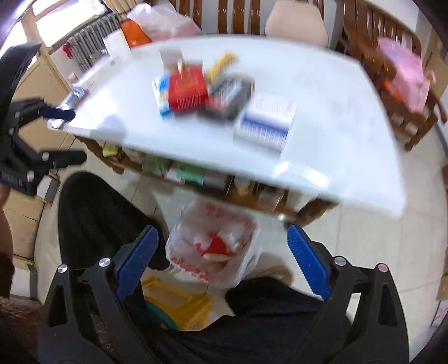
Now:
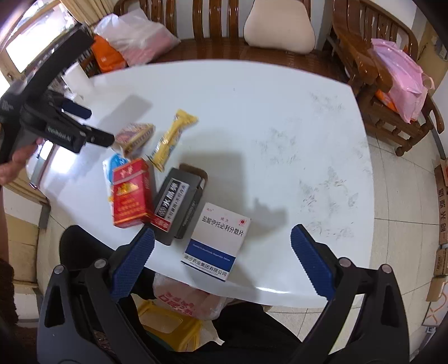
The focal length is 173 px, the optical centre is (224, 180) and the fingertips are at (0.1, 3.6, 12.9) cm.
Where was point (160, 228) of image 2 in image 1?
[216, 109]
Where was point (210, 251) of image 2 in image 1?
[265, 124]
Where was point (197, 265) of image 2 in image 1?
[252, 138]
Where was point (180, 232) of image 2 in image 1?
[233, 113]
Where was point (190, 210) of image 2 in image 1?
[242, 99]
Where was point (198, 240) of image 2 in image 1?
[251, 117]
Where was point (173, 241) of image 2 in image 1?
[226, 120]
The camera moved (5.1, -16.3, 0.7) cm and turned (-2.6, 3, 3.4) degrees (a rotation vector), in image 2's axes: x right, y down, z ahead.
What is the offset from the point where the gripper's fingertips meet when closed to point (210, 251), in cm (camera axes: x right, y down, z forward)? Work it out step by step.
Same point in image 1: (265, 124)
Lens distortion: small
Without the rotation = (265, 124) rotated by (2.6, -3, -3.4) degrees = (252, 114)
Parallax in y = 114 − 251 = -137 px
Pixels from centre = 114 − 180 = -66 px
Depth = (focal length × move down − pixels from centre × move ahead) ÷ parallax = (173 × (-16.3) − (-66) × 0.7) ÷ (-137) = (-2819.9 − (-46.2)) ÷ (-137) = -2773.7 ÷ (-137) = 20.2 cm
Right of the camera ≈ -1.7 cm
Down from the camera ≈ 8.9 cm
From the fingertips = (right, down, depth) − fingertips = (-1.7, 8.9, 20.2) − (0.1, 3.6, 12.9) = (-1.8, 5.3, 7.3) cm
Between the fingers? no
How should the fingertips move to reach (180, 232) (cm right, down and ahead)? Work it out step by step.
Same point in image 1: (233, 113)
Lens distortion: small
Without the rotation = (233, 113) rotated by (2.6, -3, -3.4) degrees = (220, 104)
Parallax in y = 104 − 232 = -128 px
Pixels from centre = 104 − 180 = -76 px
Depth = (focal length × move down − pixels from centre × move ahead) ÷ parallax = (173 × (-16.3) − (-76) × 0.7) ÷ (-128) = (-2819.9 − (-53.2)) ÷ (-128) = -2766.7 ÷ (-128) = 21.6 cm
Right of the camera ≈ -5.8 cm
Down from the camera ≈ 6.9 cm
From the fingertips = (right, down, depth) − fingertips = (-5.8, 6.9, 21.6) − (0.1, 3.6, 12.9) = (-5.9, 3.3, 8.7) cm
Between the fingers? no
